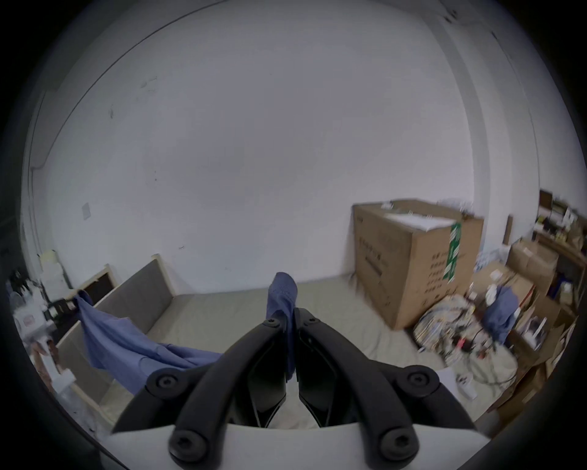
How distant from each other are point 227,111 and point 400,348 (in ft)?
5.123

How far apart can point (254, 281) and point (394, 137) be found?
140.4 cm

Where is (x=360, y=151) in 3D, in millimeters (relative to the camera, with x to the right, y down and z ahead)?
(419, -527, 954)

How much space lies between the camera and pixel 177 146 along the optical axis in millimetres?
904

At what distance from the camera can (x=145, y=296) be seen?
0.879 m

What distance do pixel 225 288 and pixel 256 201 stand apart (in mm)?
709

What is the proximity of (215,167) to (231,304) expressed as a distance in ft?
2.923

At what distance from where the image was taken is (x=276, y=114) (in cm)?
88.0

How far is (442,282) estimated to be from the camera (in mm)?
587

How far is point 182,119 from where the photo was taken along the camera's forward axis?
845mm

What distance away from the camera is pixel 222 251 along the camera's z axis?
1144 millimetres

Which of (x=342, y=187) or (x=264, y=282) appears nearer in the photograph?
(x=342, y=187)

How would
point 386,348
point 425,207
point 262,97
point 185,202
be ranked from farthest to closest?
point 185,202, point 262,97, point 425,207, point 386,348

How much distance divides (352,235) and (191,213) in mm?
1113

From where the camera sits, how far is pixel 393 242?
0.648 meters

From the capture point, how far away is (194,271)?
1.189 metres

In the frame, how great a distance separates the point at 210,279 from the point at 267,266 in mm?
473

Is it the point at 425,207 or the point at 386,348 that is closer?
the point at 386,348

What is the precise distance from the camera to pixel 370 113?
866mm

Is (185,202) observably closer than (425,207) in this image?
No

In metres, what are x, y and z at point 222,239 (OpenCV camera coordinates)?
(-0.479, 0.025, 1.118)

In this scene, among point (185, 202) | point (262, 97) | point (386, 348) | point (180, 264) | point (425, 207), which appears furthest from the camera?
point (180, 264)

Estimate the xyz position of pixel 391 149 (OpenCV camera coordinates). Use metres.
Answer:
(0.642, -0.563, 0.938)
